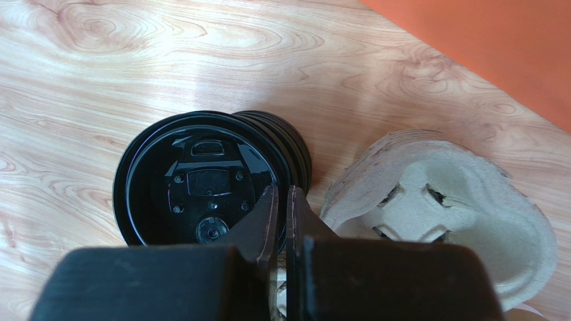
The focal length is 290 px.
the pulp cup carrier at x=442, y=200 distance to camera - 0.18 meters
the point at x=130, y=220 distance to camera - 0.15 meters
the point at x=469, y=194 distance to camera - 0.14 meters
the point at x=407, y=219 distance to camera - 0.19 meters
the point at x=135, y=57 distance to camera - 0.25 meters
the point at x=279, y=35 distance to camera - 0.22 meters
